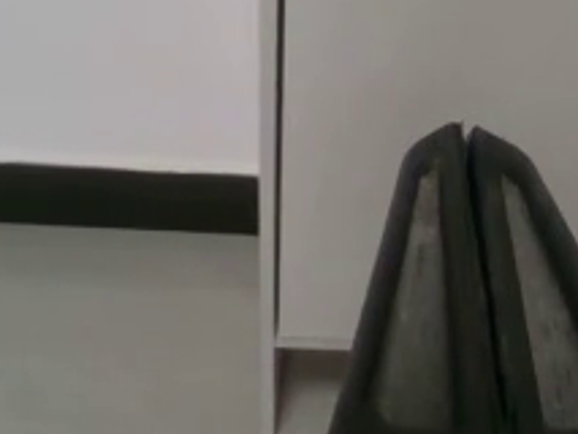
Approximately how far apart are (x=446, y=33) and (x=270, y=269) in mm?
174

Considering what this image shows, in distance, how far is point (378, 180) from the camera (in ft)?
1.535

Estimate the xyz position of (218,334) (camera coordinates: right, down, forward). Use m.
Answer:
(-0.055, 0.095, 0.731)

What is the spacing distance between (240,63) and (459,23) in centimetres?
33.4

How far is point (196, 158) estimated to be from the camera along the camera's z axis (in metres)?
0.778

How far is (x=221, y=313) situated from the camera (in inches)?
29.38

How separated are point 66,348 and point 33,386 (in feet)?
0.128

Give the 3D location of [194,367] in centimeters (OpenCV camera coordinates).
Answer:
(-7.2, 11.8, 71.1)

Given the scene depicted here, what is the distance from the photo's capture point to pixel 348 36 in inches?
16.17

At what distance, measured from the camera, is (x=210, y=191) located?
2.597ft

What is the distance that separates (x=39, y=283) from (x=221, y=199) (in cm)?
16.7

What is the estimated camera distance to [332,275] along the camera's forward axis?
0.513 m

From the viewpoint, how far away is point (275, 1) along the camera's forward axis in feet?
1.291

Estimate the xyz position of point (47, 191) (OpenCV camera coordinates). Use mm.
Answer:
(-207, -23, 800)

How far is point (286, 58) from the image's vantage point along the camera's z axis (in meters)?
0.415

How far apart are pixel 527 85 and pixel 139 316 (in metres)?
0.421

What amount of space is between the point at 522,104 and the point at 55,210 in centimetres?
49.6

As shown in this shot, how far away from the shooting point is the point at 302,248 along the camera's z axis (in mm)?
498
